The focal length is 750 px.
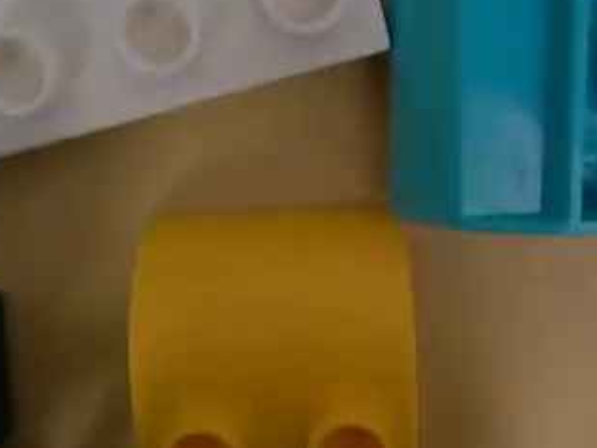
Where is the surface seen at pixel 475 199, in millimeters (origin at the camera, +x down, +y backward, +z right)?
(-3, -78, 19)

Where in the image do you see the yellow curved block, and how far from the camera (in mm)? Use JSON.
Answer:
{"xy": [273, 279], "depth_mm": 85}

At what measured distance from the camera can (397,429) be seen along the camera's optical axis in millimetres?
82

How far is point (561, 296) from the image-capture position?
3.93 inches

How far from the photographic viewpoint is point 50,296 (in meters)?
0.104

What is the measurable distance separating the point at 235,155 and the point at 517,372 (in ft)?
0.161

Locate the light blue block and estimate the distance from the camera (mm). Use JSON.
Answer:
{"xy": [493, 71], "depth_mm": 77}

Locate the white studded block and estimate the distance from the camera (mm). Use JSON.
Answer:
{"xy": [18, 52], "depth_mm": 86}

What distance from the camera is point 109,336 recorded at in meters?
0.104

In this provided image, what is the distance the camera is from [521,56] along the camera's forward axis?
76 mm

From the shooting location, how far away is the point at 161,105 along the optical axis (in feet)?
0.289

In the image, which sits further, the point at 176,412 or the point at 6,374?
the point at 6,374

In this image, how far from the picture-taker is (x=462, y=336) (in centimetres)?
10.1

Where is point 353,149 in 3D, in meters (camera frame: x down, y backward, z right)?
(-0.010, -0.099, 0.007)

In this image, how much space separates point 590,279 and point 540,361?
13mm

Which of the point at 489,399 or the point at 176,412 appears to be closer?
the point at 176,412

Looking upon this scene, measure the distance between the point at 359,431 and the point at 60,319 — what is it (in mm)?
46

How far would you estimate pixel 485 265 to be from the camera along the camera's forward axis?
0.327ft

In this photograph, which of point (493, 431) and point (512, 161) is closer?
point (512, 161)
